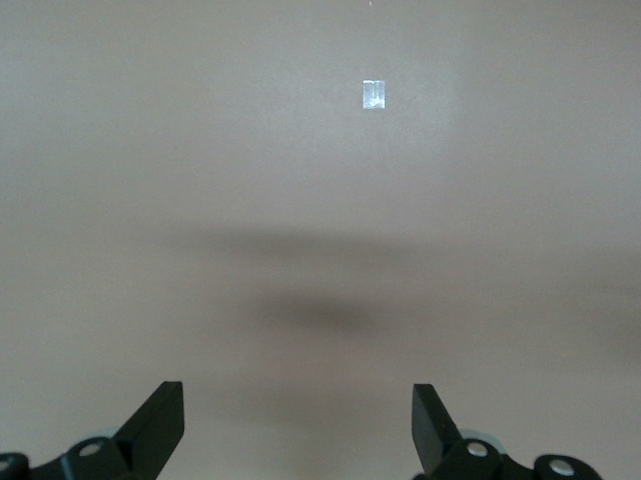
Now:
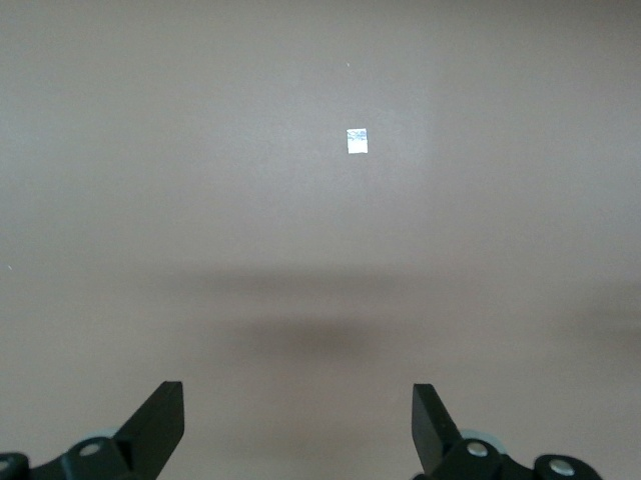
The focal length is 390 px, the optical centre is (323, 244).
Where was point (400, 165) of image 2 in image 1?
[419, 125]
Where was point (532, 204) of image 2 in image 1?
[563, 179]
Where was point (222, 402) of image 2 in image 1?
[213, 364]
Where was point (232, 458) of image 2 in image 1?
[221, 420]
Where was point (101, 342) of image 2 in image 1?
[91, 295]
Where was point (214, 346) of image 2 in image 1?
[207, 307]
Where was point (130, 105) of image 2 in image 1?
[123, 38]
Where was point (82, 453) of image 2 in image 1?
on the gripper
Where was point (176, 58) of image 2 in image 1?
out of view
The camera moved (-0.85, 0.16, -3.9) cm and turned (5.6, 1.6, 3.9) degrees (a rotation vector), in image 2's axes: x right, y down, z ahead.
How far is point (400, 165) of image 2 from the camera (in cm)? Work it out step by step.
Same point in image 1: (419, 125)
Lens distortion: small
Without the rotation = (419, 125) rotated by (-5.6, -1.6, -3.9) degrees = (399, 161)
Disparity in y = 161 - 165 = -4 px, too small to triangulate
Depth by eye ~ 49.6 cm
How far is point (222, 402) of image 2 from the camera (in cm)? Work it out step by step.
Same point in image 1: (213, 364)
Lens distortion: small
Without the rotation = (213, 364) rotated by (-5.6, -1.6, -3.9) degrees = (207, 416)
Disparity in x = 207 - 222 = -15 px
Pixels from centre = 207 - 323 = -116 px
Depth = (focal length * move right - pixels from centre * move ahead) / disparity = (390 * (-0.85) - (-116) * (-3.9)) / (-15) = (-331.5 - 452.4) / (-15) = -783.9 / (-15) = 52.3 cm
